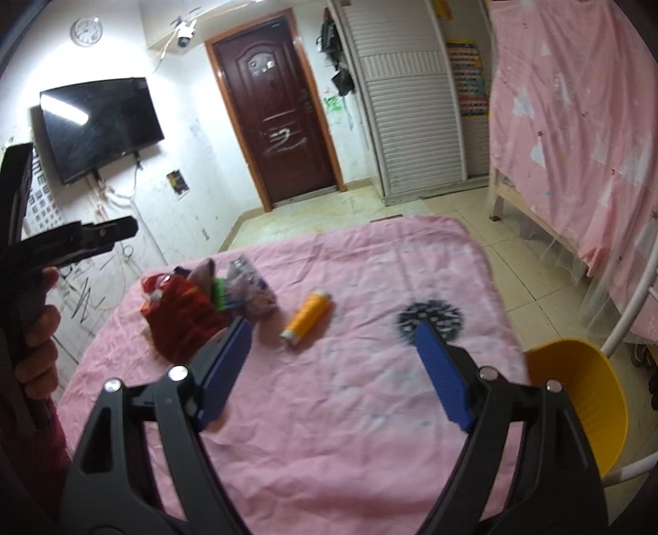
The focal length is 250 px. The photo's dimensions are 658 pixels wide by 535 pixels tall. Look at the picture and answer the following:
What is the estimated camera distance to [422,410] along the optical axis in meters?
0.13

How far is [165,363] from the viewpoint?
0.22 meters

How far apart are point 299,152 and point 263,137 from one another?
0.40m

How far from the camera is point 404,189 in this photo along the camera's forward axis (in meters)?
2.00

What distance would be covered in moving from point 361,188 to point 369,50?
1.41 m

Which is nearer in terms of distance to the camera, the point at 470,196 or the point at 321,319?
the point at 321,319

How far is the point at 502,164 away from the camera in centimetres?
120.6

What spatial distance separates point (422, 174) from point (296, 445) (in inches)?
82.79

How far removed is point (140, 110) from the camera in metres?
1.08

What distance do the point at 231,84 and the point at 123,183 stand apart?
5.306ft

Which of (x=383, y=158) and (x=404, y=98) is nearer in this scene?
(x=404, y=98)

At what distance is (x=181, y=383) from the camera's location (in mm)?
64

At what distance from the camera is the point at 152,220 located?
1.30 metres

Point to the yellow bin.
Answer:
(584, 395)

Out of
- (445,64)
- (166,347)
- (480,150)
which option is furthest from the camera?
(480,150)

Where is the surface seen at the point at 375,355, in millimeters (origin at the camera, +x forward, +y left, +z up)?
(178, -31, -72)

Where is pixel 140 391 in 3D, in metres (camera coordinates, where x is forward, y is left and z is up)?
(0.059, 0.066, -0.045)

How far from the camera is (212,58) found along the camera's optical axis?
5.534ft
